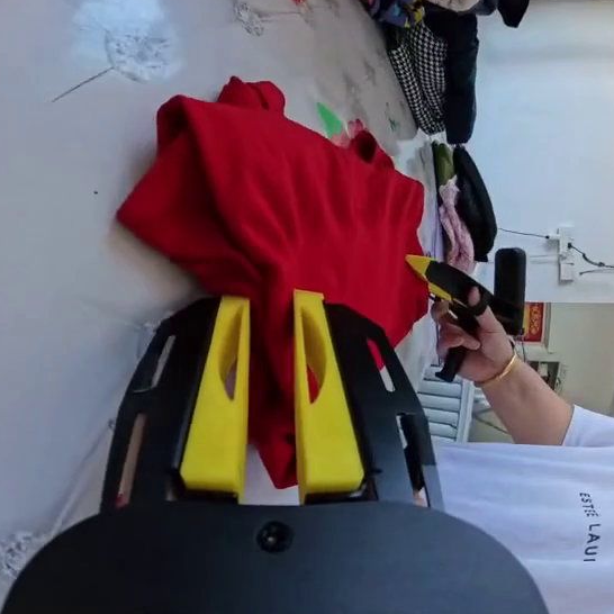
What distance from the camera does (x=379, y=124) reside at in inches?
17.30

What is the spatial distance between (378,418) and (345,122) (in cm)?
35.1

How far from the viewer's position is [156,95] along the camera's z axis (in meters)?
0.132

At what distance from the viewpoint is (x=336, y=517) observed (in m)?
0.051

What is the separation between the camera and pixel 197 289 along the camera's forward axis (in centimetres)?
16.4

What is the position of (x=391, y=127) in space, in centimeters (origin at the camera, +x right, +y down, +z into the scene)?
(15.7, -31.7, 50.1)

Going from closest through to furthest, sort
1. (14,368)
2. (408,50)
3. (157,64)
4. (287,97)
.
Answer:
1. (14,368)
2. (157,64)
3. (287,97)
4. (408,50)

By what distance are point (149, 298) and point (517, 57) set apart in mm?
2497

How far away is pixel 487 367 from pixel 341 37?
19.30 inches

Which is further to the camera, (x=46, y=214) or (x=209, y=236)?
(x=209, y=236)

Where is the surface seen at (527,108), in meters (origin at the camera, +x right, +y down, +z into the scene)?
(1.444, -1.227, 1.497)

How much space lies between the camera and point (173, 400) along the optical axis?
7.6cm

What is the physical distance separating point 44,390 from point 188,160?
0.388ft

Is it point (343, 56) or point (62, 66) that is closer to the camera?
point (62, 66)

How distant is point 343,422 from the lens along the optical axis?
3.03 inches

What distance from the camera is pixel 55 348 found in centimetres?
10.1

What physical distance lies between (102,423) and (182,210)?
0.343ft

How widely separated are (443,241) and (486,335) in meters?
0.642

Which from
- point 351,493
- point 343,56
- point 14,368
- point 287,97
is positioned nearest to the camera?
point 351,493

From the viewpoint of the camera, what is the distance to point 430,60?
1.734 feet

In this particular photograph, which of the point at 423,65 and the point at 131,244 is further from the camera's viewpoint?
the point at 423,65

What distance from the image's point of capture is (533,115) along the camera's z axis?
58.80 inches

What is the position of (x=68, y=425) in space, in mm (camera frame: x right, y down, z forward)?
(-99, 51, 104)
